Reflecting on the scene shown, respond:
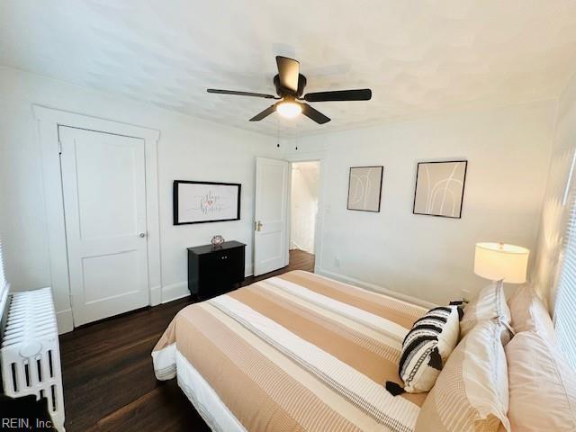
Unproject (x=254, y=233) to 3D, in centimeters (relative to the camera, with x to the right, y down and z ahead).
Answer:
(-57, 30, 406)

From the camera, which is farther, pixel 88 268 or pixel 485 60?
pixel 88 268

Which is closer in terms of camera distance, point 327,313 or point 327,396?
point 327,396

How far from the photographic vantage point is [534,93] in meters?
2.11

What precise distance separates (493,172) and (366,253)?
1708mm

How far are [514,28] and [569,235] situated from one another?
118cm

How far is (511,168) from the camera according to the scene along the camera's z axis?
2.37 meters

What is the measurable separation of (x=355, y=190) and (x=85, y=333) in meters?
3.58

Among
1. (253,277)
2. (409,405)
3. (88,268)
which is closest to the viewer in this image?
(409,405)

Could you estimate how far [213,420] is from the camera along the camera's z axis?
52.6 inches

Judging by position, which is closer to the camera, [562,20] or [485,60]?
[562,20]

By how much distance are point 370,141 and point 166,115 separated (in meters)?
2.64

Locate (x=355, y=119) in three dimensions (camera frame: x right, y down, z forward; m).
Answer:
(0.86, -1.24, 3.04)

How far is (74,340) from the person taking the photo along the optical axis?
7.55 ft

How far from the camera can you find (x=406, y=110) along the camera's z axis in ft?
8.80

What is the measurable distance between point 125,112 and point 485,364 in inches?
135

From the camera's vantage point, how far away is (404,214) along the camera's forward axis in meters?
3.06

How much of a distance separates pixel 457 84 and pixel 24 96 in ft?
12.1

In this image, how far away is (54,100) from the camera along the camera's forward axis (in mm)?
2184

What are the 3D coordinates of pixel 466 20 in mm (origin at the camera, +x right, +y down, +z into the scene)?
(955, -1047, 1275)

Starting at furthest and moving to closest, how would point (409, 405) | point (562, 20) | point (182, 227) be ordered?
point (182, 227)
point (562, 20)
point (409, 405)

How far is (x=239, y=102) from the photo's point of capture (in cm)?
256

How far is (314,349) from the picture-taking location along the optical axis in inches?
54.2
